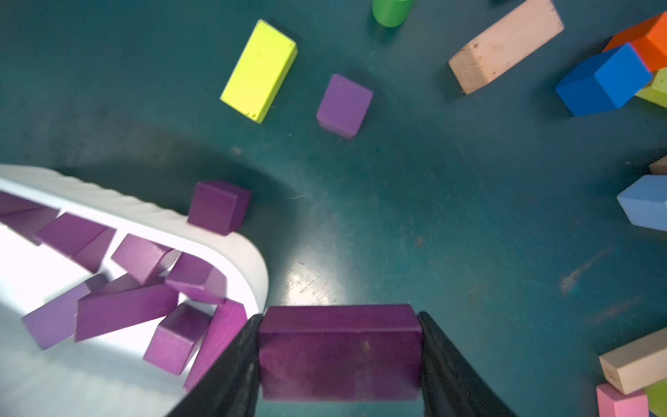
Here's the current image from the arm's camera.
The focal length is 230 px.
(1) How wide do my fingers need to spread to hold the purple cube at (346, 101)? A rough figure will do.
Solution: 0.03 m
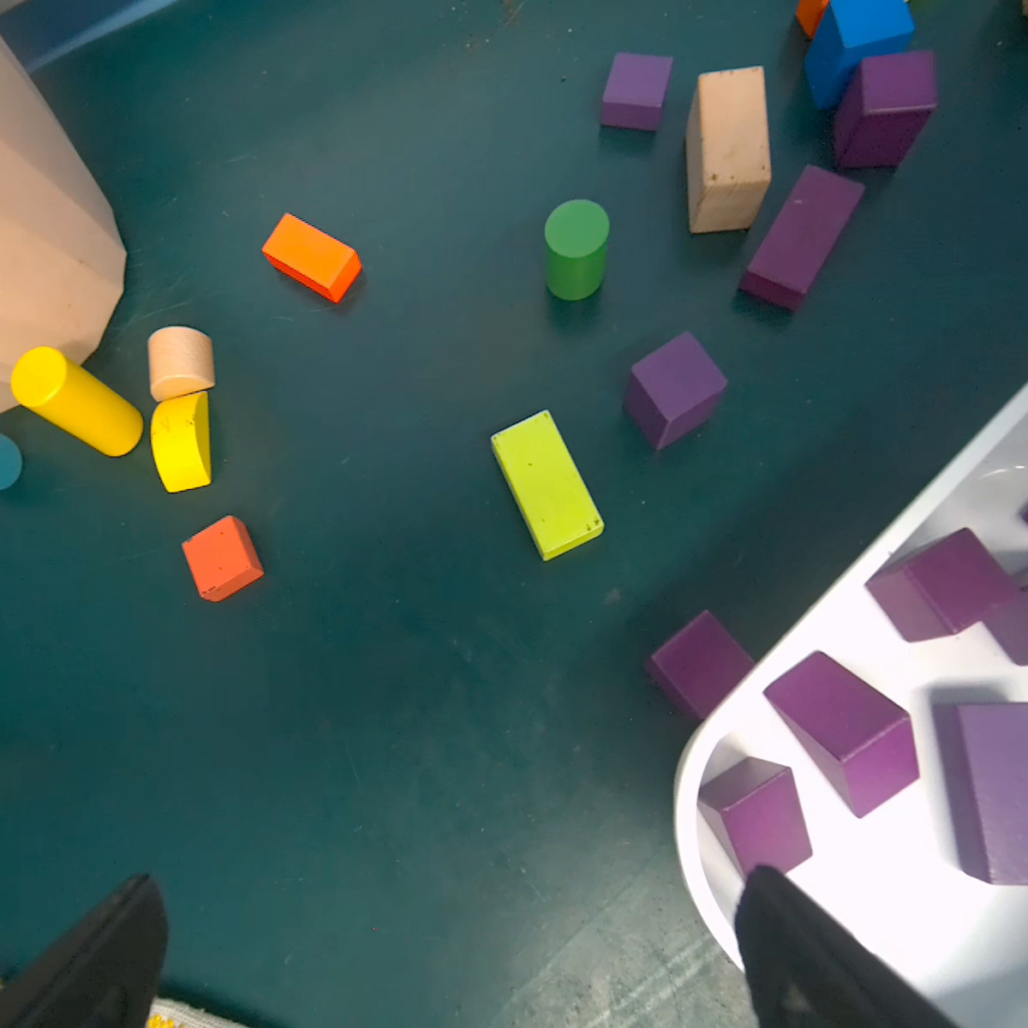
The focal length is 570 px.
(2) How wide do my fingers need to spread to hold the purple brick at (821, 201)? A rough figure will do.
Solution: 0.03 m
